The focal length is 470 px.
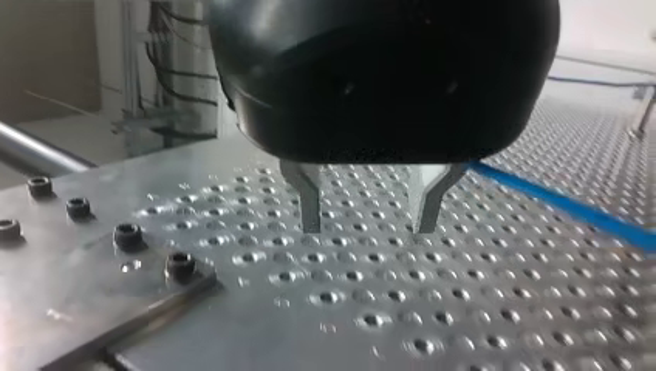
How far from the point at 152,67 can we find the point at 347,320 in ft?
6.522

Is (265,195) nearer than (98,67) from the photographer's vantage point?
Yes

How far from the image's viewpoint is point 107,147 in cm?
203.2

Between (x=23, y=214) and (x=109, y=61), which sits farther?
(x=109, y=61)

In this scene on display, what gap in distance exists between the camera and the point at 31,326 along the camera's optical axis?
0.141 metres

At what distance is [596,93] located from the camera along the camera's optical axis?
1052 mm

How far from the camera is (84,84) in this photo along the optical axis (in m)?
2.382

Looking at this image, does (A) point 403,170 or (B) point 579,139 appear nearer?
(A) point 403,170

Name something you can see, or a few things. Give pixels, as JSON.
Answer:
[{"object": "blue cable", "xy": [574, 211]}]

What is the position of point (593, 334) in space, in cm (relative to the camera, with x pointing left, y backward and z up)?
(-10.0, -18.2, -5.2)

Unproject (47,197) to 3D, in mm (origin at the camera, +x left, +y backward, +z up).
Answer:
(135, -223, 2)

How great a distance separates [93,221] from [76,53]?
98.59 inches

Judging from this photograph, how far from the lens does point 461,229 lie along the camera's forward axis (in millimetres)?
253

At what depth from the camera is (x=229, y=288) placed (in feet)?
0.582

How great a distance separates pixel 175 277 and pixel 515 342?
0.126 m

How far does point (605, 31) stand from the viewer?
1213 millimetres

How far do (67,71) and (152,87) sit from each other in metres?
0.640

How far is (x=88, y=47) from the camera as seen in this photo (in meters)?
2.348
